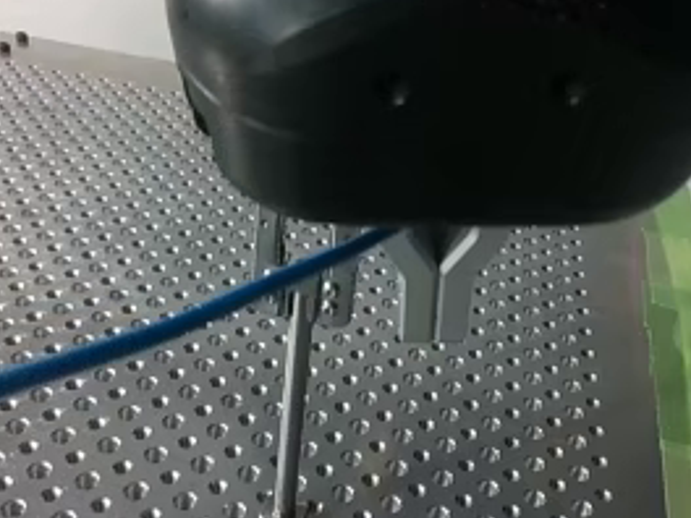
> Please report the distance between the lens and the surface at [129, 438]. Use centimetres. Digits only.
34.0
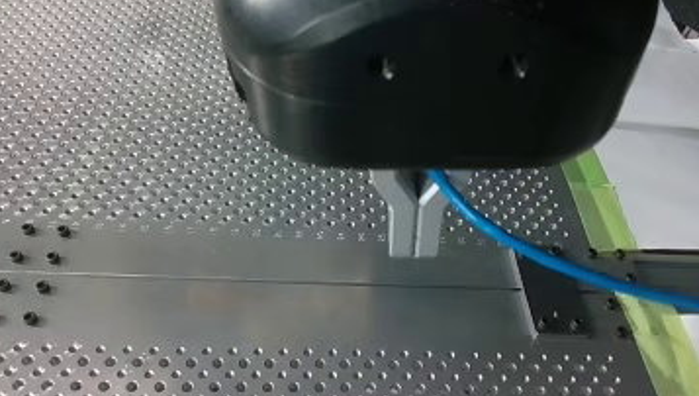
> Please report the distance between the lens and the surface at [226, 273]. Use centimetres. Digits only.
52.7
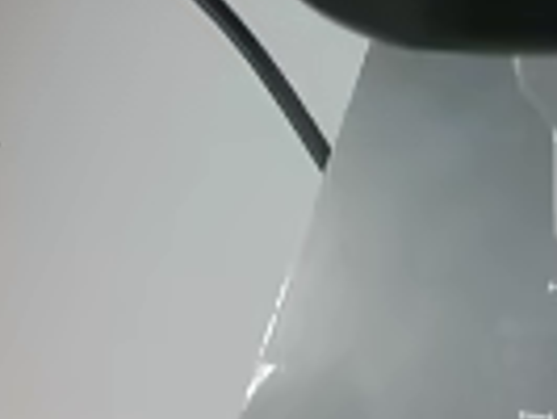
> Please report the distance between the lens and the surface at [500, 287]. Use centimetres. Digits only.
19.4
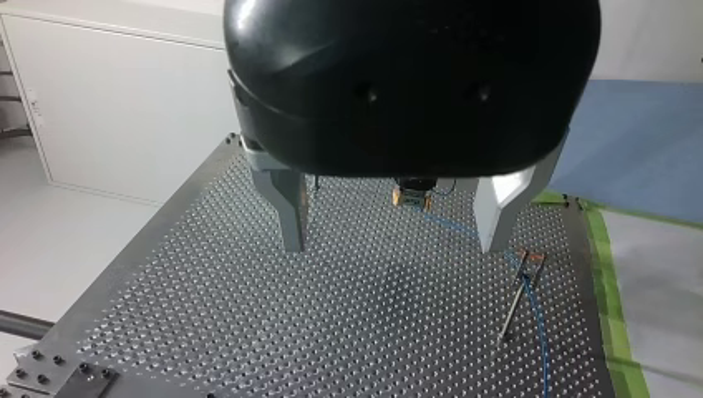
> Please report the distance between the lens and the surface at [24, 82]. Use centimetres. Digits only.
182.3
